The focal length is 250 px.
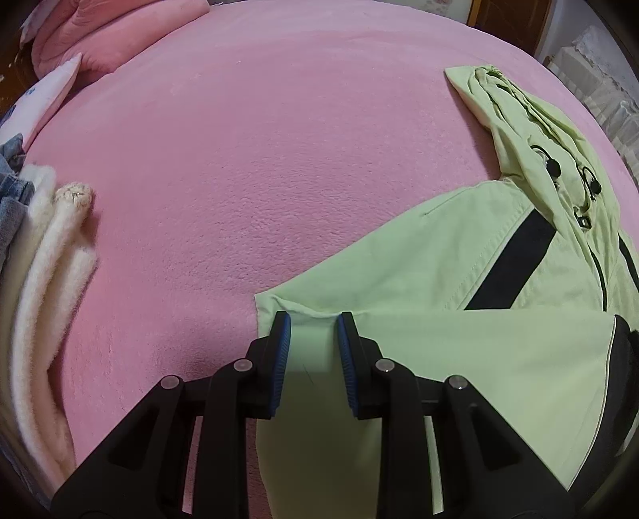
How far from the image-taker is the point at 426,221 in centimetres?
14.7

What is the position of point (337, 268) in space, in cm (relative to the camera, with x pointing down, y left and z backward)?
(0.7, -1.2, -13.4)

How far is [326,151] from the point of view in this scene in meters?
0.177

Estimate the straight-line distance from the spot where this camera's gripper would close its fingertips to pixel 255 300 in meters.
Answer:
0.034

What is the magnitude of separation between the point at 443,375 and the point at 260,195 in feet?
0.515

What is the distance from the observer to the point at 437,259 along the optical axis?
13.6 centimetres

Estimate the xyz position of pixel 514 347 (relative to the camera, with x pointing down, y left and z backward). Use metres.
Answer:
(0.060, -0.131, -0.114)

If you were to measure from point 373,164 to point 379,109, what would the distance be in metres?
0.081

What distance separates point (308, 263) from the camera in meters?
0.142

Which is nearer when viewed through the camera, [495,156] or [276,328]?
[276,328]

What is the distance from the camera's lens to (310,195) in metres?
0.160

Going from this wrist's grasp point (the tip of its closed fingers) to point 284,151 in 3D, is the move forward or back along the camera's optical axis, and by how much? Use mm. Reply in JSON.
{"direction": "forward", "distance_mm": 47}

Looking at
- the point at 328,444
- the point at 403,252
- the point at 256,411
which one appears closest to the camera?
the point at 256,411

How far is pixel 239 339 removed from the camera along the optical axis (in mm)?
124

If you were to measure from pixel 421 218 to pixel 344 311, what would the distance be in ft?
0.268

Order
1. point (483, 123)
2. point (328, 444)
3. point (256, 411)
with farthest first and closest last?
1. point (483, 123)
2. point (328, 444)
3. point (256, 411)

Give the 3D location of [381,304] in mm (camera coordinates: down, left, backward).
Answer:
(25, -35, -125)

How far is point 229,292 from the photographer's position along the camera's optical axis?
0.134m

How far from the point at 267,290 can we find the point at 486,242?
14.7 cm

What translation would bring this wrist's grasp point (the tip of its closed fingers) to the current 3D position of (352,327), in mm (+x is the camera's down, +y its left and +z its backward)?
(-4, -17, 28)

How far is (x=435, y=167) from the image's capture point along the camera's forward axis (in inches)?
6.85

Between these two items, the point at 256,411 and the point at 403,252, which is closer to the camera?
the point at 256,411

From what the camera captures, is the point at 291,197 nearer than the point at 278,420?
No

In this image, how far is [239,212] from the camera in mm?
154

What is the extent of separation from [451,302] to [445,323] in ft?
0.048

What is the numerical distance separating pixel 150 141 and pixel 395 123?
23.7cm

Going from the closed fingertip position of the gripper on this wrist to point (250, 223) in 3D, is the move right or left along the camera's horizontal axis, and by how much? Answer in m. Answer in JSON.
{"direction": "left", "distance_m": 0.040}
